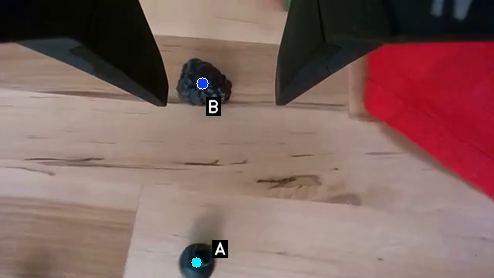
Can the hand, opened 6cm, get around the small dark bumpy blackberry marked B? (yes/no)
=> Yes.
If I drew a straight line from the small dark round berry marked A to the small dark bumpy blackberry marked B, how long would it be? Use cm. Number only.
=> 7.8
